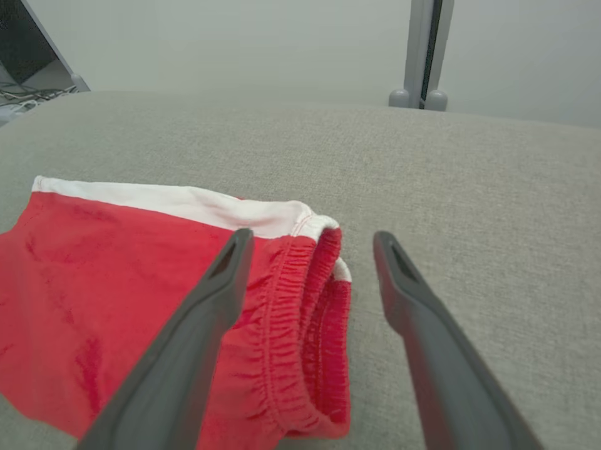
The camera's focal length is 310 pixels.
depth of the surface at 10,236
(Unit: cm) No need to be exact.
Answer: 26
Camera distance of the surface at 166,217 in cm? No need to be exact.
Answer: 23
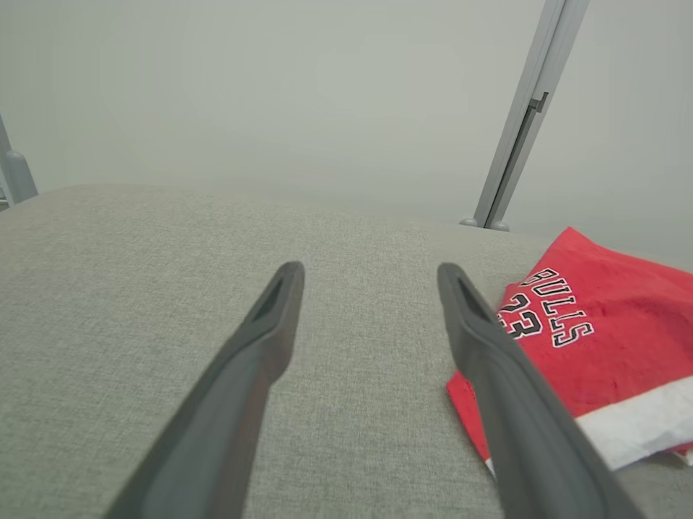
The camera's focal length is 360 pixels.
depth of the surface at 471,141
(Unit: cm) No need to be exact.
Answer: 64
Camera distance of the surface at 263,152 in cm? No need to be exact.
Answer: 71
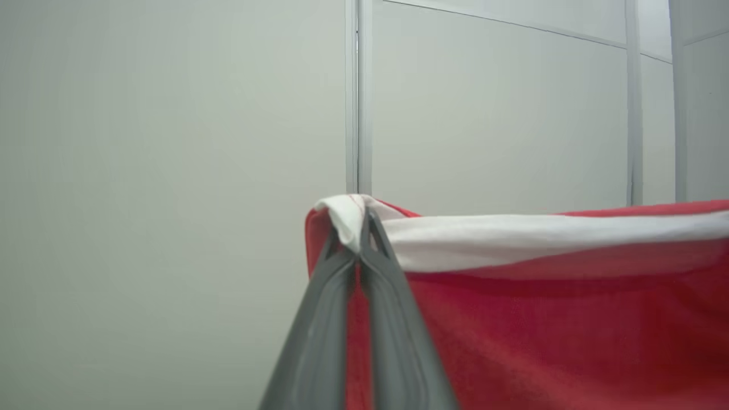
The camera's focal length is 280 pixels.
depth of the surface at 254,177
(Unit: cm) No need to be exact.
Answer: 66
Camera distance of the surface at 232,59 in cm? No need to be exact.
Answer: 65
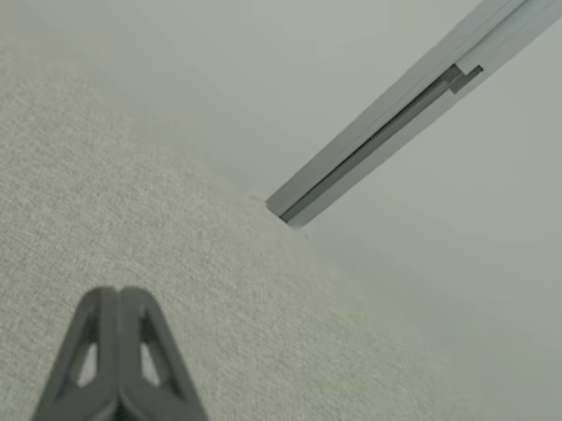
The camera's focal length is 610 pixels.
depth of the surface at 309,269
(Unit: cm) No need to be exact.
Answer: 43
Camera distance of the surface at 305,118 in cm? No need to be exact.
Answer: 73
